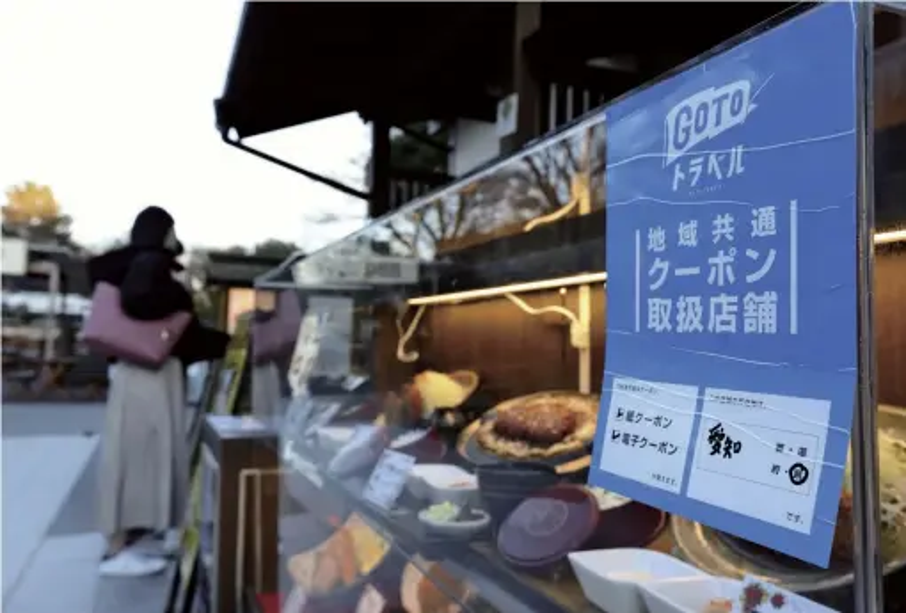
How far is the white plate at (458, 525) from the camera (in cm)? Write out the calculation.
Edges: (418, 521), (490, 520)
Actual span ≈ 15.1 cm
Span in pixels = √((490 - 418)² + (521 - 520)²) = 72 px
Focal length ≈ 800 px
Distance = focal length · actual span / span in pixels = 800 · 15.1 / 72 = 167.8 cm
